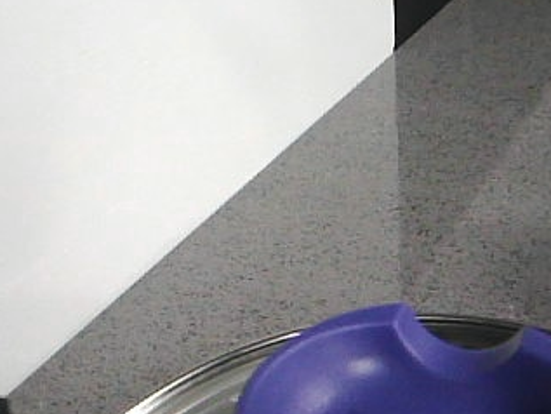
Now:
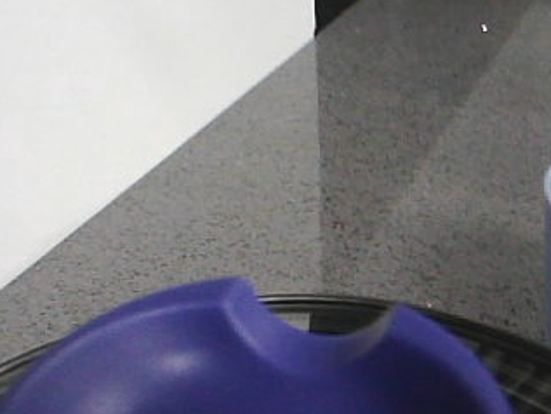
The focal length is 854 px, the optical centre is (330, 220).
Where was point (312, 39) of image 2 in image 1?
[391, 54]
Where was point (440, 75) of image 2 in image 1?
[516, 88]
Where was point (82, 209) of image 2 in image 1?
[189, 219]
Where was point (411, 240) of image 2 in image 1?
[491, 247]
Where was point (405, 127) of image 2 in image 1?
[484, 139]
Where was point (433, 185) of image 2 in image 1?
[512, 194]
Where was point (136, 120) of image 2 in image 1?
[236, 138]
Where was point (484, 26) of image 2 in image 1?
out of view
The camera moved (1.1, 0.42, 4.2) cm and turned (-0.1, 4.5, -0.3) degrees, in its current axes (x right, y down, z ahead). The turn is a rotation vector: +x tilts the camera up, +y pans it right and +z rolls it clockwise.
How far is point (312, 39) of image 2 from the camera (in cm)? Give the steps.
Same point in image 1: (391, 54)
Lens distortion: small
Without the rotation = (391, 54) rotated by (0.1, -4.5, 0.3) degrees = (325, 53)
Disparity in y = 53 - 39 = 14 px
Pixels from centre = 53 - 220 = -167 px
Depth = (focal length * move down - pixels from centre * move ahead) / disparity = (854 * 0.42 - (-167) * 4.2) / 14 = (358.68 - (-701.4)) / 14 = 1060.08 / 14 = 75.7 cm
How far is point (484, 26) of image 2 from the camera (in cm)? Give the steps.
Same point in image 1: out of view, so can't triangulate
Estimated depth: about 76.1 cm
